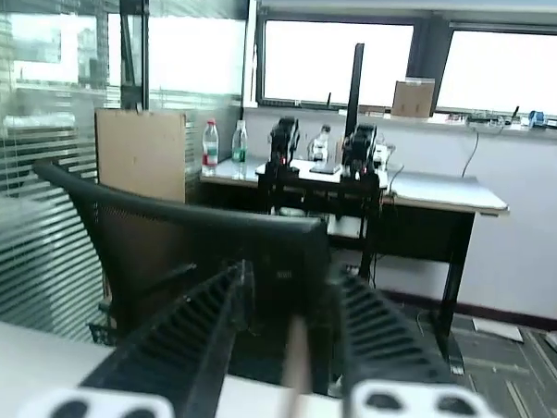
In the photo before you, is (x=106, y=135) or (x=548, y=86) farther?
(x=548, y=86)

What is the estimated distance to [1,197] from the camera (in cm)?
80.2

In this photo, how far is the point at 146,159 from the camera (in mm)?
1198

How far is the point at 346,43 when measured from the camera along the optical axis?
2.087m

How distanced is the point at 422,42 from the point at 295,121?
1.203 meters

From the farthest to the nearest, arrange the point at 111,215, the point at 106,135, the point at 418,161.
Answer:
the point at 418,161 → the point at 106,135 → the point at 111,215

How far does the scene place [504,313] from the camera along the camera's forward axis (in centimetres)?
202.5

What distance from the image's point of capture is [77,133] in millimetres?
989

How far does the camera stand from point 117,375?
0.084 meters

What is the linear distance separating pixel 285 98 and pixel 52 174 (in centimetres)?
173.9

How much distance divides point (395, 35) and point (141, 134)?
143.4 centimetres

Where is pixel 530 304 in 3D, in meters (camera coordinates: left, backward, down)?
(-1.167, -1.990, 0.443)

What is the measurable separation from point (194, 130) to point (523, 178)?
55.85 inches

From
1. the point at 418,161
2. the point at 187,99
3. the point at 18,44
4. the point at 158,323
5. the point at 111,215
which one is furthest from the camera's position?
the point at 418,161

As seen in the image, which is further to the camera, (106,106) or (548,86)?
(548,86)

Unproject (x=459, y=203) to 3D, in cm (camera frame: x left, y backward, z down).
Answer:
(-61.1, -144.4, -1.7)

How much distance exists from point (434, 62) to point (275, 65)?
77.6cm

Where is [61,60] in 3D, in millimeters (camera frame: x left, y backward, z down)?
(482, -921, -330)

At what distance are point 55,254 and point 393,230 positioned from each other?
4.109 feet

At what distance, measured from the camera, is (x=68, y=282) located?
3.251ft

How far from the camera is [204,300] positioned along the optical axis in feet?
0.359

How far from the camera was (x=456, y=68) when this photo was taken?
6.696ft

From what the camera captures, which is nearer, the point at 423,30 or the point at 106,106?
the point at 106,106
